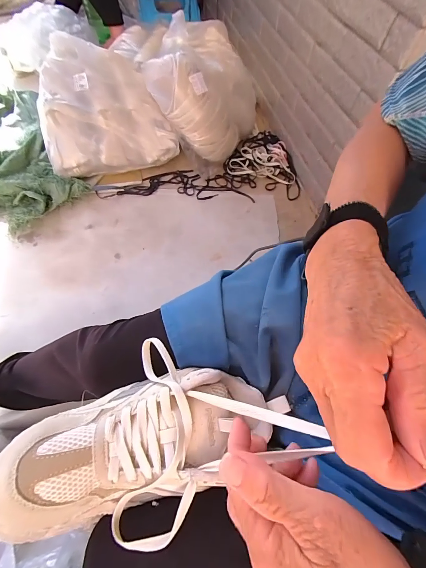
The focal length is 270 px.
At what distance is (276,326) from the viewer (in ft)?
0.96

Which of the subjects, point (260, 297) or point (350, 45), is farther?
point (350, 45)

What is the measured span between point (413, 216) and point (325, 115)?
66.7 centimetres

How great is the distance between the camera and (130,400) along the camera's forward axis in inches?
10.24

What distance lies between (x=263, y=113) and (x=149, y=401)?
1.20 meters

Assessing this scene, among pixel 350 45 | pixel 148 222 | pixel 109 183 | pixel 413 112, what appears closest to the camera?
pixel 413 112

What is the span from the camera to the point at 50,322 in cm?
71.7

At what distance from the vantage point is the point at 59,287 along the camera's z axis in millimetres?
729

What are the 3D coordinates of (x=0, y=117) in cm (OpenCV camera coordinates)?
(-84.8, -66.7, 108.3)

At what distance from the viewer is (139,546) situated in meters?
0.23

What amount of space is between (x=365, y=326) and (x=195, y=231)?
733 millimetres

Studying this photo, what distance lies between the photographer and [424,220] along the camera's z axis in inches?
8.08

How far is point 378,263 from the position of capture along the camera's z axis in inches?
6.54

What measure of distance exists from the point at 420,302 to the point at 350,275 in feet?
0.25

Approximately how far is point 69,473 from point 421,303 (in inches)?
11.41

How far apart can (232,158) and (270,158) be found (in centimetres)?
13.4

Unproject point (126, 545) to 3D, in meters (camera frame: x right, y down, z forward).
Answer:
(-0.068, 0.206, 0.229)

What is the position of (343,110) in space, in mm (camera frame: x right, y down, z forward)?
(333, -443, 672)

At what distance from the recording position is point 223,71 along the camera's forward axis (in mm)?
838

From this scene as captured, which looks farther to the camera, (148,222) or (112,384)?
(148,222)

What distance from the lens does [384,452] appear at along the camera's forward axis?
0.12 meters

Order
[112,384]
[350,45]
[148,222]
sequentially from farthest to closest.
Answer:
[148,222] > [350,45] > [112,384]

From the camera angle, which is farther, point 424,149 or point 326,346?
point 424,149
